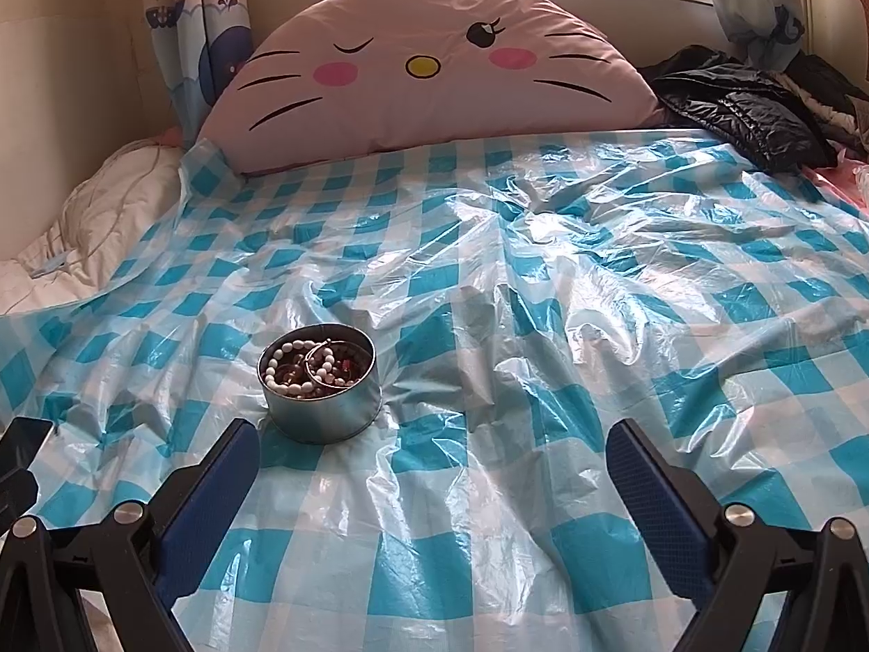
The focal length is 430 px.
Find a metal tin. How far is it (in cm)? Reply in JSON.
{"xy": [327, 420], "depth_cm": 30.8}
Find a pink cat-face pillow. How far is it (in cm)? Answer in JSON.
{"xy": [424, 58], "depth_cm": 82.3}
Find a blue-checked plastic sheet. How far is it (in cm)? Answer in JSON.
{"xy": [451, 568], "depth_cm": 19.9}
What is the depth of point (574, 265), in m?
0.457
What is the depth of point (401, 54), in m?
0.825
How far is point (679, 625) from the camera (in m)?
0.138
